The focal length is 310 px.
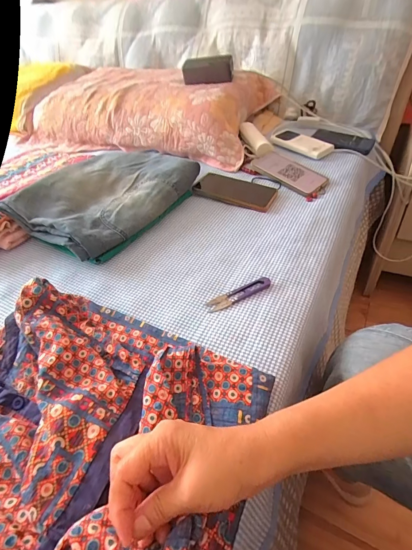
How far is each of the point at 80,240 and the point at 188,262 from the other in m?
0.173

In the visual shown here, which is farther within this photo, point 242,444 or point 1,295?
point 1,295

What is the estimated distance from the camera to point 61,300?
1.355 feet

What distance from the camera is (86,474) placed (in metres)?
0.272

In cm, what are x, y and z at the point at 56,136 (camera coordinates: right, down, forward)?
(-43.8, -40.4, 90.6)

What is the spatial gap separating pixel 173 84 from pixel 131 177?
40.2 cm

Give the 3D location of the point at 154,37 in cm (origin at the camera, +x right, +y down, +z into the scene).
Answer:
(-17.4, -79.9, 104.3)

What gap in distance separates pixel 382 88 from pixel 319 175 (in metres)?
0.370

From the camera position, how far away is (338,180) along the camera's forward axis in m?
0.656

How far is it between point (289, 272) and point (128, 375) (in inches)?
10.88

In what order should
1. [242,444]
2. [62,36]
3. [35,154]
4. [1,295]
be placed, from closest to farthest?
1. [242,444]
2. [1,295]
3. [35,154]
4. [62,36]

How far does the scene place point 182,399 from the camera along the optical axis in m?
0.324

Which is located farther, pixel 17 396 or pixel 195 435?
pixel 17 396

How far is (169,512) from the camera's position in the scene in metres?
0.220

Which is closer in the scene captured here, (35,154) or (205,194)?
(205,194)

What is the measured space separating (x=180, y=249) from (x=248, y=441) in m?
0.356

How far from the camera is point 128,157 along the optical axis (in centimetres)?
67.6

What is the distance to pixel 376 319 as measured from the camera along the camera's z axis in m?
1.009

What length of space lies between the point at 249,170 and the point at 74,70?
2.619 ft

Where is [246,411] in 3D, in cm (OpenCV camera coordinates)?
(4.0, 13.7, 31.2)

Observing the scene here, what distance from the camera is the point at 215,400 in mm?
325

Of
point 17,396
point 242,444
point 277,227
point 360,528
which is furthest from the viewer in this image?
point 360,528

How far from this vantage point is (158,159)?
67.0 cm
